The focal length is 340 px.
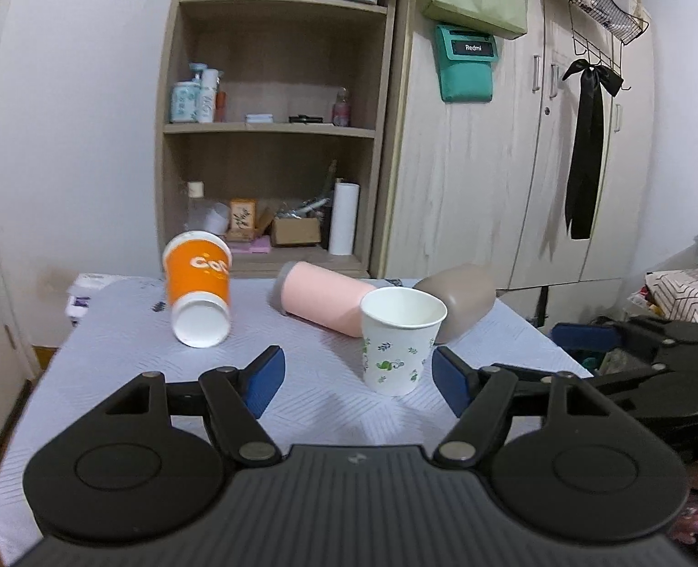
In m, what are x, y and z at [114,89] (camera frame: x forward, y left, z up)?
(0.725, 0.718, 0.581)

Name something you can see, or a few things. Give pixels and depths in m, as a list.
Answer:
- table [123,338]: 0.297 m
- orange paper cup [199,288]: 0.302 m
- pink cup [326,302]: 0.350 m
- taupe cup [460,298]: 0.343 m

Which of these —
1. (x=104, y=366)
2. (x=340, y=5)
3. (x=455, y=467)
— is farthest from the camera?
(x=340, y=5)

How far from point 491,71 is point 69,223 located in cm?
130.2

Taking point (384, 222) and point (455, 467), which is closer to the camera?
point (455, 467)

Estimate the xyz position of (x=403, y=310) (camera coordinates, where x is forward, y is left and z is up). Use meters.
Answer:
(0.301, -0.048, -0.024)

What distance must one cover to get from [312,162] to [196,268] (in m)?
0.683

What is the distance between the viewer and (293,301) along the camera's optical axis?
14.30 inches

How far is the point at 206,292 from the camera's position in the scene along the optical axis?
0.298 m

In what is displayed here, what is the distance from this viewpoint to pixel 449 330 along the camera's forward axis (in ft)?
1.129

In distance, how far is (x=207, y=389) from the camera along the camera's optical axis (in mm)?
86

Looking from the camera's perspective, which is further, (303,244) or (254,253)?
(303,244)

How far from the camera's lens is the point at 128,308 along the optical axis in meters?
0.353

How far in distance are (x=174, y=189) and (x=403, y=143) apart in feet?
1.693

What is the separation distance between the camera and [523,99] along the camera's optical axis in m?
0.643

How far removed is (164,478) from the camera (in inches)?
1.89

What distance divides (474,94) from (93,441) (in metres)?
0.761

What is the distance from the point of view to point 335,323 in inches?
13.86
